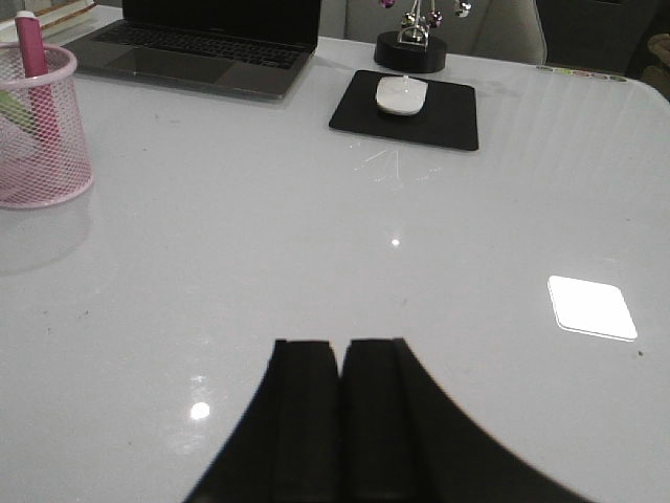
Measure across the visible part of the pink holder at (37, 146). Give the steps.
Actual size ≈ 12.4 cm
Edge pixels: (46, 45), (46, 205)
Size in the image = 205 − 45 = 160 px
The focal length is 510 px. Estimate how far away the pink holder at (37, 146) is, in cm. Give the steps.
Distance from the camera = focal length × actual size / size in the image = 510 × 12.4 / 160 = 39.5 cm
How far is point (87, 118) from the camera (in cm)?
52.7
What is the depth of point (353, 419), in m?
0.09
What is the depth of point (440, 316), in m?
0.34
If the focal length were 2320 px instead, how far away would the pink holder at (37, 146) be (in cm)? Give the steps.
Distance from the camera = focal length × actual size / size in the image = 2320 × 12.4 / 160 = 179.8 cm
